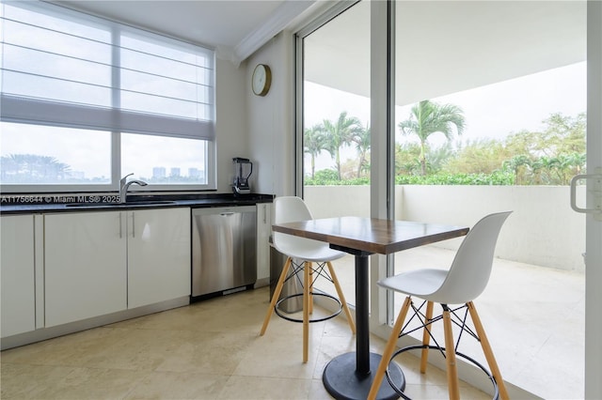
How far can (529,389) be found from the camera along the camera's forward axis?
4.63 ft

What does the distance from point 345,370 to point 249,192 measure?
226 centimetres

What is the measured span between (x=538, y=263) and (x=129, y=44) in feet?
11.9

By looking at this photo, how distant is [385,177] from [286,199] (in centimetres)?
77

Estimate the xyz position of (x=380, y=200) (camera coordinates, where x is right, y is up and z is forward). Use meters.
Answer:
(0.54, 0.00, 2.09)

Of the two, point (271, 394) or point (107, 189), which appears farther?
point (107, 189)

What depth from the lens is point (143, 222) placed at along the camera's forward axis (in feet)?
7.95

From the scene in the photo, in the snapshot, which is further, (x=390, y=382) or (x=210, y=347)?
(x=210, y=347)

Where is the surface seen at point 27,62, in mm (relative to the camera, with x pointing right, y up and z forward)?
(-2195, 1107, 2451)

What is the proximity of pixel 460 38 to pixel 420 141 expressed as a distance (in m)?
0.61

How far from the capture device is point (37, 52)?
2.50 m

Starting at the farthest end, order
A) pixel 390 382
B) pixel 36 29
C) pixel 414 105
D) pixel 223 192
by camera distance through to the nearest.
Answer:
pixel 223 192, pixel 36 29, pixel 414 105, pixel 390 382

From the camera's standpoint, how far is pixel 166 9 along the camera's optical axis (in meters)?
2.66

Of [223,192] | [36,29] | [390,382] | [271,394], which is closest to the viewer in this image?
[390,382]

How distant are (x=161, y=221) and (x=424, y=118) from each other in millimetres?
2131

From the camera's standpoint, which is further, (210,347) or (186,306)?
(186,306)

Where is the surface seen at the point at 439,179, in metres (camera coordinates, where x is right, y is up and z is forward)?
(0.84, 0.12, 1.85)

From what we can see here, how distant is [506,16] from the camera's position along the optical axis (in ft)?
5.03

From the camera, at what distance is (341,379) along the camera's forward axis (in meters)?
1.59

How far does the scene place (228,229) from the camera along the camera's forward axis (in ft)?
9.35

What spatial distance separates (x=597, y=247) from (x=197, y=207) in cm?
254

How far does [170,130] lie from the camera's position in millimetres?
3145

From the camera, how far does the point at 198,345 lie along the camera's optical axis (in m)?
2.01
